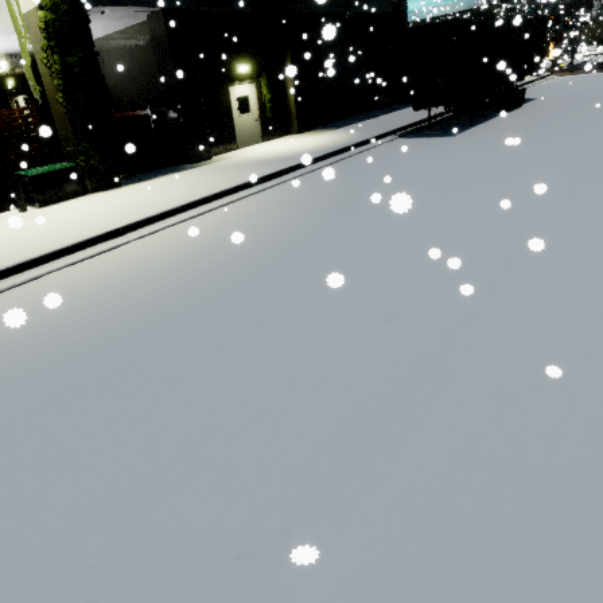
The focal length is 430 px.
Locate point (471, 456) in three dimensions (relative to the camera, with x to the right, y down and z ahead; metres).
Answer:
(1.15, 1.06, 3.26)

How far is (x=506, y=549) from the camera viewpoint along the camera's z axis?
2.70 m

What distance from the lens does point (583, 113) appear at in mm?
16078

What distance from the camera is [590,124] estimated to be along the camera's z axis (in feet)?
46.1

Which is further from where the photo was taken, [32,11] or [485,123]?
[485,123]

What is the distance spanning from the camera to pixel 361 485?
3102mm

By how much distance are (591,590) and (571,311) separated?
2965 mm

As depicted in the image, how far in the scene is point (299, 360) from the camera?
438cm

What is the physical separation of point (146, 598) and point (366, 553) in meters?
1.28

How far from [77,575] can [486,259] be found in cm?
560

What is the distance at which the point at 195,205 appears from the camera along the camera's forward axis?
32.4ft

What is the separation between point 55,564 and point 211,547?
989 mm

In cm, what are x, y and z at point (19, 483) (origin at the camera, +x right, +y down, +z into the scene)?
(-219, 140, 326)

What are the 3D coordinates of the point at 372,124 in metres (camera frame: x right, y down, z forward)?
(3.04, -7.85, 18.73)

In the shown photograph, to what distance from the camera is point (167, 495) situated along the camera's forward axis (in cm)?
310

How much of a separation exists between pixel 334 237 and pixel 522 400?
4.32 m

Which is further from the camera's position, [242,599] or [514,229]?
[514,229]

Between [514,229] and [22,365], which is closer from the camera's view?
[22,365]

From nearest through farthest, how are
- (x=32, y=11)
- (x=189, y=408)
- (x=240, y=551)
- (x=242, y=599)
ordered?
(x=242, y=599) < (x=240, y=551) < (x=189, y=408) < (x=32, y=11)

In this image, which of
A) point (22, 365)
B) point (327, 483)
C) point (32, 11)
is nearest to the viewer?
point (327, 483)

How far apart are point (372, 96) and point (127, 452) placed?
980 inches

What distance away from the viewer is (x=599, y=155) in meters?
10.4

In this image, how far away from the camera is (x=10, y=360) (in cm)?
484
